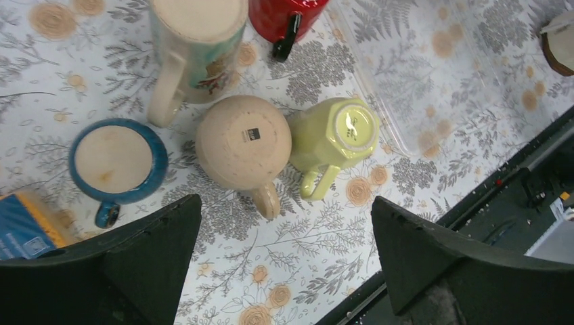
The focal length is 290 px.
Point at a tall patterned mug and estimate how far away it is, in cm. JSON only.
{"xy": [197, 40], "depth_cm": 21.8}
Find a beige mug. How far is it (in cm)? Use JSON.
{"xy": [243, 141], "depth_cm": 27.3}
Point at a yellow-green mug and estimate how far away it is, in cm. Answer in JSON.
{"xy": [335, 132], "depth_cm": 27.8}
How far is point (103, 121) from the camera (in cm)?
26.4
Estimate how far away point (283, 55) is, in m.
0.350
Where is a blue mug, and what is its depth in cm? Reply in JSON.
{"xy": [116, 159], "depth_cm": 26.1}
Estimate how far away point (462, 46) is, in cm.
49.3
